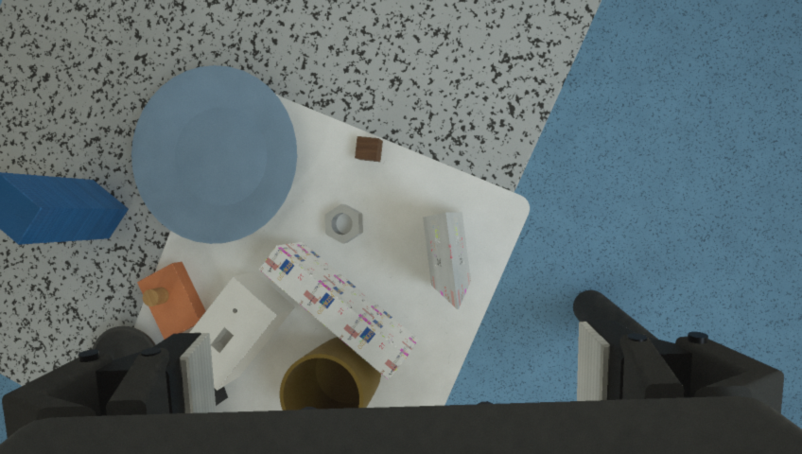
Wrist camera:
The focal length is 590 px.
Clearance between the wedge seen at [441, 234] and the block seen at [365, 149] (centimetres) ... 7.9 cm
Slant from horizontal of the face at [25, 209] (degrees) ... 0 degrees
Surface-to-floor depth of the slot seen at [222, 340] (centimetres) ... 2.1 cm
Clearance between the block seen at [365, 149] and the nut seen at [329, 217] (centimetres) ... 5.3 cm
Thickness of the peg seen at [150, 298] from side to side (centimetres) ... 2.0 cm
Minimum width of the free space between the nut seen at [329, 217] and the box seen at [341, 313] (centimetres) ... 2.9 cm
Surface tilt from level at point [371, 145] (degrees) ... 0 degrees
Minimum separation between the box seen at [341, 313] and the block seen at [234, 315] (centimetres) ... 3.3 cm
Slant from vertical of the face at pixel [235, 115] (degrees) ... 89 degrees
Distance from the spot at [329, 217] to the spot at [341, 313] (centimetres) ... 11.8 cm
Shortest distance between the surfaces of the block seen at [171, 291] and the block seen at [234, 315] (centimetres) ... 0.8 cm
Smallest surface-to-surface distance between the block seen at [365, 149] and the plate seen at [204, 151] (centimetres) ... 6.6 cm
